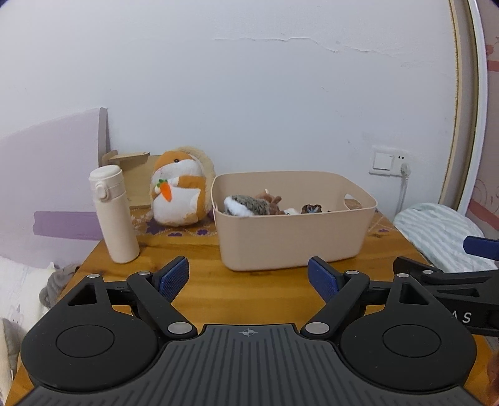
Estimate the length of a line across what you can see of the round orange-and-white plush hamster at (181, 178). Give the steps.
Actual span ≈ 18.3 cm
Endpoints: (177, 225), (185, 146)
Apparent span = √((185 − 177)² + (225 − 146)²) = 79 px
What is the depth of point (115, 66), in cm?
49.9
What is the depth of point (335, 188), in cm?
53.2
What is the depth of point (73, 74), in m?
0.486
